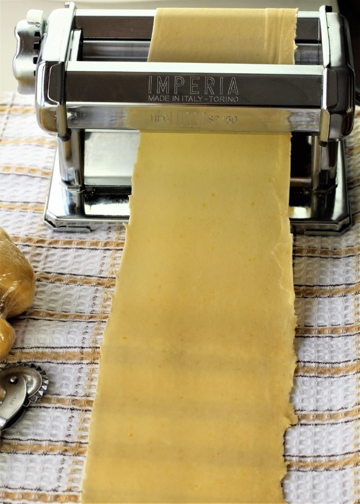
depth of the machine base @ (117, 205):
0.634 m
the machine base @ (117, 205) size along longest axis:
0.212 m
the pasta machine roller @ (187, 100) / the machine base @ (117, 205) distance:
0.099 m
the pasta machine roller @ (187, 100) actual length:
0.218 m
camera-to-pasta machine roller @ (187, 100) distance:
0.577 m
